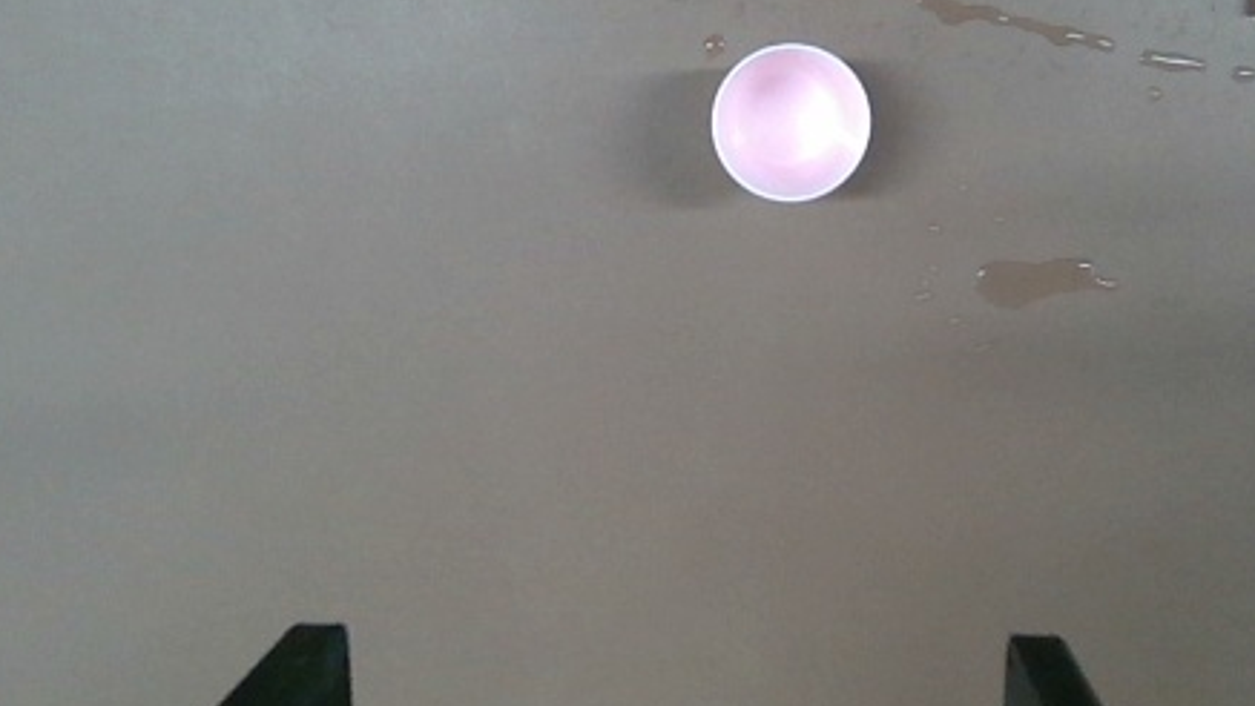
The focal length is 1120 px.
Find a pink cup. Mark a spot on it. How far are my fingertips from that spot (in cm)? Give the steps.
Where the fingertips would meet: at (680, 697), depth ~ 16.4 cm
Pink cup: at (788, 121), depth ~ 60.8 cm
Ahead = object depth - fingertip depth = 60.8 - 16.4 = 44.4 cm
Right of the fingertips ~ 3.1 cm
Down from the fingertips ~ -14.6 cm
Distance = sqrt(ahead**2 + right**2 + down**2) = sqrt(44.4**2 + 3.1**2 + (-14.6)**2) = 46.8 cm
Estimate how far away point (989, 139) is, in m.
0.626
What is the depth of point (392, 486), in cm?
66.0
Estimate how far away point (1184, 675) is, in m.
0.686
